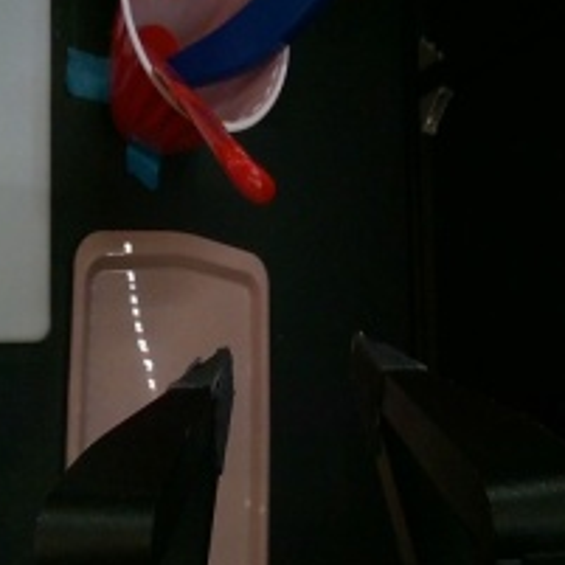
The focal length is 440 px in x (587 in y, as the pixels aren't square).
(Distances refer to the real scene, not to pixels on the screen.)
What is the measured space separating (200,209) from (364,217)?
17.6 cm

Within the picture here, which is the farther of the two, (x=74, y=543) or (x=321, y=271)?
(x=321, y=271)

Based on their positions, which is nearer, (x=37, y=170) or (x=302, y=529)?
(x=37, y=170)

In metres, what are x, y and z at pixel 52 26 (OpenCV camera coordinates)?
(-0.142, -0.118, 0.272)

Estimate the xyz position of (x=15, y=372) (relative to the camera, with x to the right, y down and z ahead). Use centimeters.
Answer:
(-15.5, 3.9, 24.9)

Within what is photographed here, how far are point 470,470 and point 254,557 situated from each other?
29.6 centimetres

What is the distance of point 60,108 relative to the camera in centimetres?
27.3

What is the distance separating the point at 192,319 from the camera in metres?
0.320

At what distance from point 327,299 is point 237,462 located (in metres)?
0.135

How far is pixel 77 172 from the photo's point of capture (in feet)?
0.907

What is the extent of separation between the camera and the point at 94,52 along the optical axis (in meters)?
0.288

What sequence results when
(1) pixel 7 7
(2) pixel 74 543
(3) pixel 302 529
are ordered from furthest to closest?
(3) pixel 302 529 > (1) pixel 7 7 > (2) pixel 74 543

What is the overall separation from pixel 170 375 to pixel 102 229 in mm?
87

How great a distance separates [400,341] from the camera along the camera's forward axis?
17.77 inches

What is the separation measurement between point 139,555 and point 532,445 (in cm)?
7.0

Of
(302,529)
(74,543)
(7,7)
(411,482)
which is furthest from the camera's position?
(302,529)

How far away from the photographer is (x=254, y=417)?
13.56 inches

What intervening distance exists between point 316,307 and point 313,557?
15.9 cm

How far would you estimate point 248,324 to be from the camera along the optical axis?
34.9 centimetres

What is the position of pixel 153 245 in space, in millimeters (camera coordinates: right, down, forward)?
(-87, -18, 298)

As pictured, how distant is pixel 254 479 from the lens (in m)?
0.342

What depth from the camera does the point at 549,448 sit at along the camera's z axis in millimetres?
78
